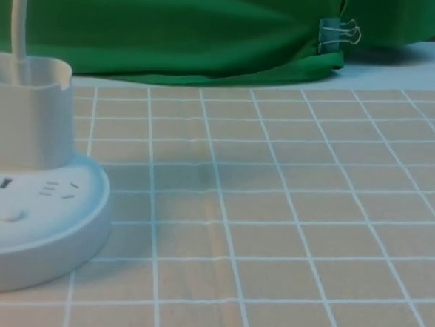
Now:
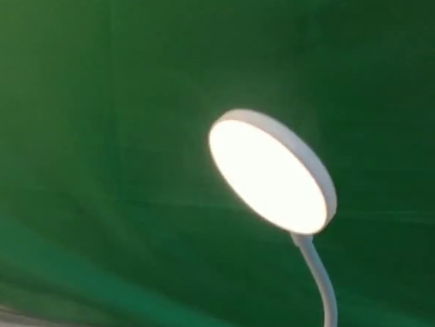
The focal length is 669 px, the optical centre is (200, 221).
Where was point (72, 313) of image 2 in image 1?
out of view
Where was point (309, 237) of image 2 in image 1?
out of view
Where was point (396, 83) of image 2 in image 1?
out of view
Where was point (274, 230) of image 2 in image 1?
out of view
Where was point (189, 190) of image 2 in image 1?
out of view
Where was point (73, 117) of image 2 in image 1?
out of view
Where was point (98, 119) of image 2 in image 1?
out of view
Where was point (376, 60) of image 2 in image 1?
out of view
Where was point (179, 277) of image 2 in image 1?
out of view
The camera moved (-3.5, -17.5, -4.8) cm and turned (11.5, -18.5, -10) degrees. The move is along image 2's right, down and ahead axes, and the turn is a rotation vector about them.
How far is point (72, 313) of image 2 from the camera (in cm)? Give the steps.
Same point in image 1: out of view, so can't triangulate
Depth: about 75.0 cm
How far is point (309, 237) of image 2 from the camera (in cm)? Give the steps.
Same point in image 1: out of view, so can't triangulate
Depth: about 38.4 cm
